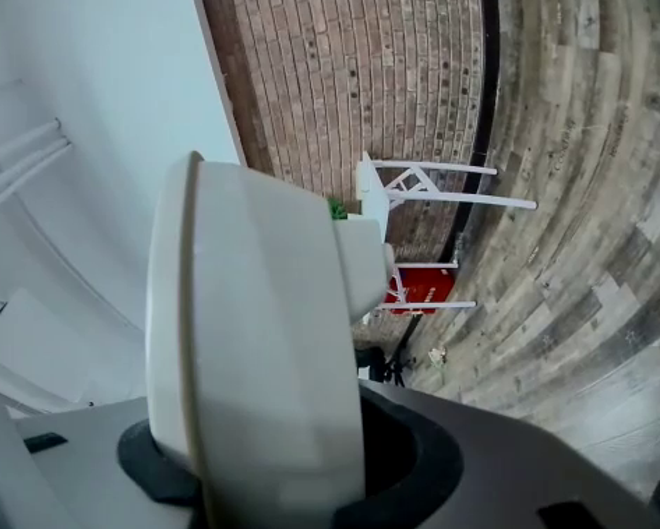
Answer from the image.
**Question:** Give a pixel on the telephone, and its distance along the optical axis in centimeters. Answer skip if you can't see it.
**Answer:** (251,341), 5.5 cm

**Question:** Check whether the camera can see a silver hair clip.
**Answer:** no

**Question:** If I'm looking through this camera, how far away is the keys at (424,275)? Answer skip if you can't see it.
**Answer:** skip

